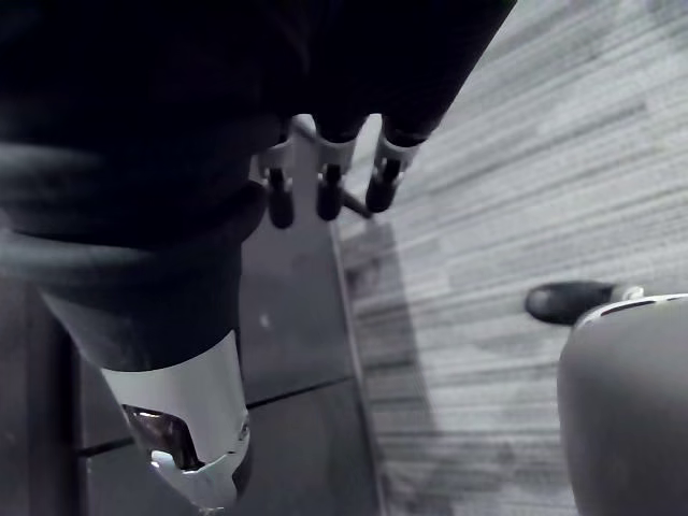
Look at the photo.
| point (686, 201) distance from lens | 421 mm |
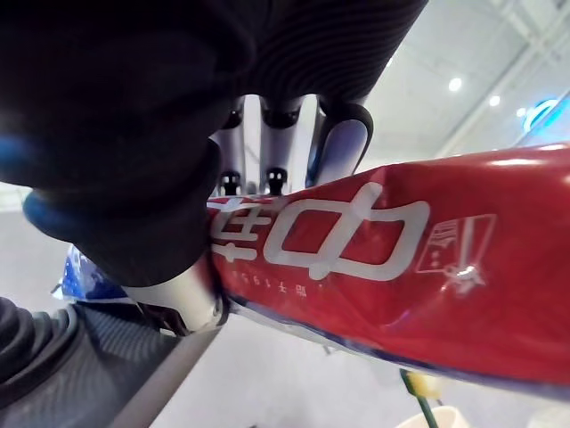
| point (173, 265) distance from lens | 67 mm |
